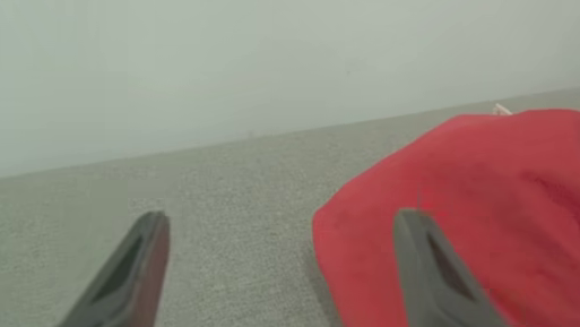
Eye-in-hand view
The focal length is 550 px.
(1) Which of these two is further from the camera: pixel (136, 13), the garment at (544, 257)?
Solution: Pixel (136, 13)
(2) Which of these two is further from the camera: pixel (322, 307), pixel (62, 126)?
Solution: Pixel (62, 126)
(3) Which of these two is further from the camera: pixel (1, 171), pixel (520, 242)?
Solution: Pixel (1, 171)
(4) Which of these two is further from the camera: pixel (571, 46), pixel (141, 48)?
Solution: Pixel (571, 46)
(5) how far is it the garment at (544, 257) to pixel (520, 242)
Answer in cm.
Solution: 1.0 cm
